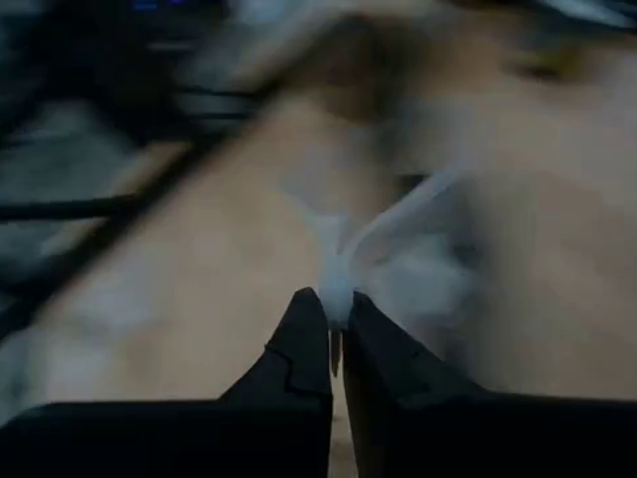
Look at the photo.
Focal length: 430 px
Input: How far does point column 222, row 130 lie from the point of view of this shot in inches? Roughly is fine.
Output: 24 inches.
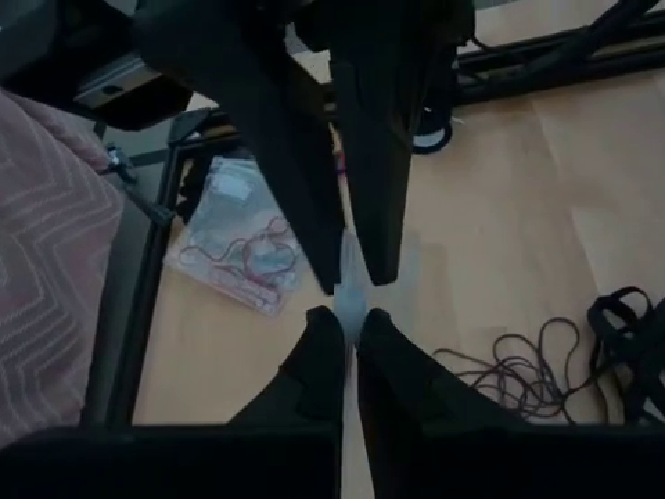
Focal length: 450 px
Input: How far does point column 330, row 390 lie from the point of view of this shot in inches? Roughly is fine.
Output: 3 inches.
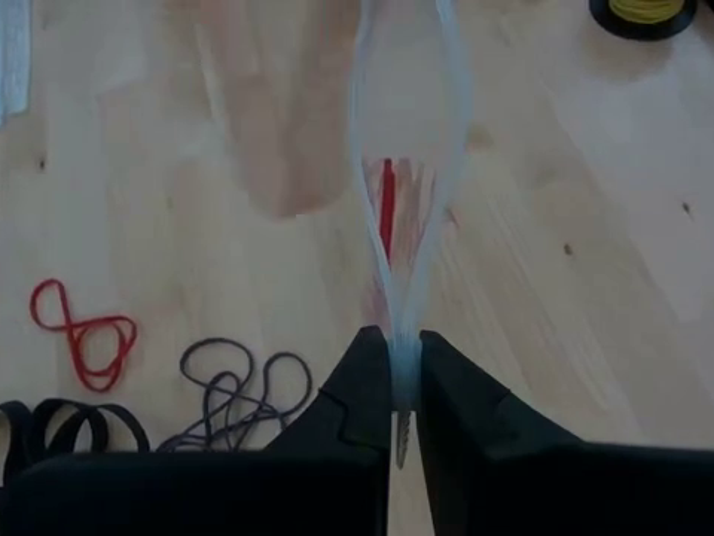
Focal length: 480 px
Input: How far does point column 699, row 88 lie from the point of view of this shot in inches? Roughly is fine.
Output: 12 inches.
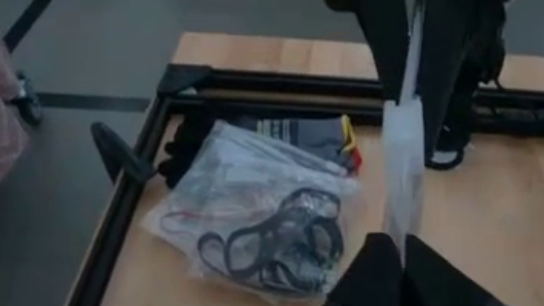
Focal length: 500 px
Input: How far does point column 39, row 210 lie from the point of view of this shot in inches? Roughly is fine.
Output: 57 inches.
